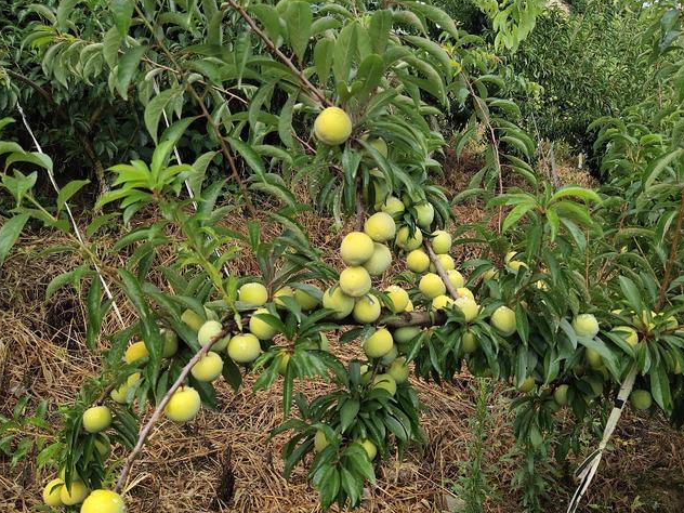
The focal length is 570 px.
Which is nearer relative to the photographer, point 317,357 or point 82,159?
point 317,357

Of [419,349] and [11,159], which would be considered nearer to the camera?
[11,159]

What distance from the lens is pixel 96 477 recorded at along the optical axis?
1.06 meters

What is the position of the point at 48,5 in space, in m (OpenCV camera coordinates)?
(-1.57, -1.35, 3.14)

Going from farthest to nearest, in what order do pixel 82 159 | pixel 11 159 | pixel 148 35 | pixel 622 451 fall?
pixel 82 159, pixel 148 35, pixel 622 451, pixel 11 159

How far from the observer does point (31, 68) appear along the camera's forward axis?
3295mm

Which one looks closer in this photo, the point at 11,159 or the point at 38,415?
the point at 11,159

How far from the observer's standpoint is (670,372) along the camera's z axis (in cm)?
131

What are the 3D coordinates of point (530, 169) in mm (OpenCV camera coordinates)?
(426, -196, 1251)

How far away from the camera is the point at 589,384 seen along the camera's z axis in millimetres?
1328

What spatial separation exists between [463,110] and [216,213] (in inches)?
157

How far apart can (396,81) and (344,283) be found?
59 cm

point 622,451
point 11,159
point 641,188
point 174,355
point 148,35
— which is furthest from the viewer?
point 148,35

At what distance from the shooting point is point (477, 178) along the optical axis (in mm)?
1418

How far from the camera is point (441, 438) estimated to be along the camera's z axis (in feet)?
8.72

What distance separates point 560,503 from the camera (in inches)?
91.6

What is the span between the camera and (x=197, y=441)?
2635mm

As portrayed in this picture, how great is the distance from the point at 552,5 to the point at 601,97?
874 mm

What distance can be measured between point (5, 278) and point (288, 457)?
8.57ft

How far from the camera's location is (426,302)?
125 cm

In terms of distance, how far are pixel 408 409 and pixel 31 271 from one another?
2852 millimetres

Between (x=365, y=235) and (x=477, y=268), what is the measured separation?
13.7 inches

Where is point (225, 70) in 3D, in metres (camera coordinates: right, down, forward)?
(-0.19, -0.31, 0.95)
